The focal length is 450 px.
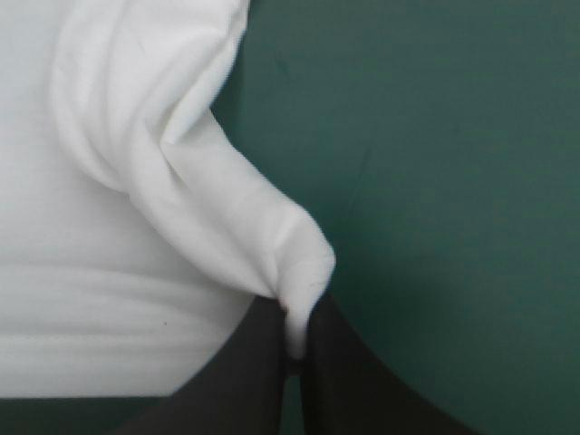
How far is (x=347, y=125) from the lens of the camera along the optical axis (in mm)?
181

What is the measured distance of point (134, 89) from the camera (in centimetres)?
16.5

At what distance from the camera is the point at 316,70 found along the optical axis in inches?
7.25

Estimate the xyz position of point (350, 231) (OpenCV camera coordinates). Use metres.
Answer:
(0.025, 0.014, 0.178)

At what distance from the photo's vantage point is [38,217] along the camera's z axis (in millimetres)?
178

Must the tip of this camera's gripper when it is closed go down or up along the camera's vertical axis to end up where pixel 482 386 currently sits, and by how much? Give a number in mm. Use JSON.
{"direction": "down", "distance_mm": 39}

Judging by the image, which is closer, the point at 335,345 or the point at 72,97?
the point at 335,345

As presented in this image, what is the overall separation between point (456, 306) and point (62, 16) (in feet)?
0.641

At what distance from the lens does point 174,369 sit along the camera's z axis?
0.555 ft

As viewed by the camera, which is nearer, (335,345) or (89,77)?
(335,345)

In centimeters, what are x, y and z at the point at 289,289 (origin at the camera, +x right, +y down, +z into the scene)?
(0.0, 2.3, 11.1)

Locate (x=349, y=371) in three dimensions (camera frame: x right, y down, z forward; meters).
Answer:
(0.010, 0.030, 0.078)

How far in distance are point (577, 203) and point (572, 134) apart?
27 mm

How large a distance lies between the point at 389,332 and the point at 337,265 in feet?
0.106

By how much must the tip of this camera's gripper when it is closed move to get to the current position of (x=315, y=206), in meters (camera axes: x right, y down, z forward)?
(0.010, -0.028, 0.057)

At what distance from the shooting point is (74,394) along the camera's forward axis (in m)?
0.171

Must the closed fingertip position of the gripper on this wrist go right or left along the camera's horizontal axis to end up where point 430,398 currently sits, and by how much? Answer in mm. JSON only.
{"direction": "right", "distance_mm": 52}

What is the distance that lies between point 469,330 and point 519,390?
1.10 inches

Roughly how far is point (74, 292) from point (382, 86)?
5.74 inches

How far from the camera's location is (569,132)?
17.5 centimetres

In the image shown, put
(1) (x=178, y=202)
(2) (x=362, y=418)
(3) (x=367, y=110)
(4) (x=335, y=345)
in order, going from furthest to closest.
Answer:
1. (3) (x=367, y=110)
2. (1) (x=178, y=202)
3. (4) (x=335, y=345)
4. (2) (x=362, y=418)

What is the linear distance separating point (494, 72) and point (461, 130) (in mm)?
26

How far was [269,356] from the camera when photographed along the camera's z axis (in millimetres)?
82

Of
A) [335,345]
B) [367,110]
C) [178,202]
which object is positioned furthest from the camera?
[367,110]

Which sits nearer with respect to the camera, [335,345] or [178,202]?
[335,345]

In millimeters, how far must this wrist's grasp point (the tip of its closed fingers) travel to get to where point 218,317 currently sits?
57

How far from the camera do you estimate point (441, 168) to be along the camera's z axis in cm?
17.7
